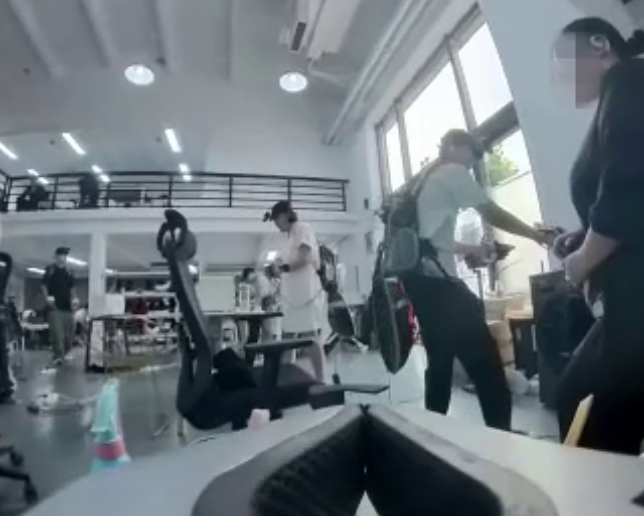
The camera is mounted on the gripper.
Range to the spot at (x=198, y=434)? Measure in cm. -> 171.6cm
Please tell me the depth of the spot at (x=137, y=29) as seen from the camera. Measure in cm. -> 477.4cm
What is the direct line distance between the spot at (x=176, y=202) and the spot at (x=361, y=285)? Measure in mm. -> 4366mm
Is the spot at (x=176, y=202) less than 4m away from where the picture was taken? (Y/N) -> N
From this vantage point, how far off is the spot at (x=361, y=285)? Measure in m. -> 6.569m
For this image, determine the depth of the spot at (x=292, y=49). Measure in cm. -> 434.9cm
